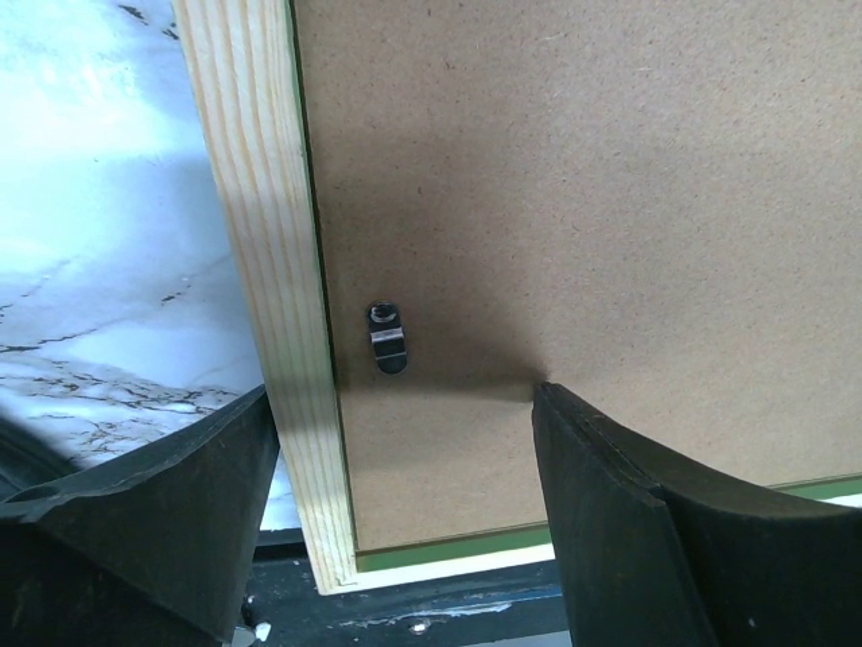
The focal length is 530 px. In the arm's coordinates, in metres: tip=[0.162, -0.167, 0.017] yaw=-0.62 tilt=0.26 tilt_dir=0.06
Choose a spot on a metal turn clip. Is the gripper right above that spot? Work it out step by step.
Metal turn clip: at (388, 339)
Going straight down, the gripper lands at: (411, 396)
Error right in the picture ≈ -0.006 m
Error up in the picture ≈ 0.025 m
Picture right, in the arm's axes = (cos(yaw), sin(yaw)) = (cos(-0.62), sin(-0.62)) = (0.814, -0.581)
Picture up, in the arm's axes = (-sin(yaw), cos(yaw)) = (0.581, 0.814)
Move = error right × picture right + error up × picture up = -0.006 × (0.814, -0.581) + 0.025 × (0.581, 0.814) = (0.010, 0.024) m
New position = tip + move = (0.162, -0.167) + (0.010, 0.024) = (0.172, -0.143) m
Length of the move = √(0.010² + 0.024²) = 0.026 m
Lined up (within 0.02 m)? 0.026 ≥ 0.02, so no
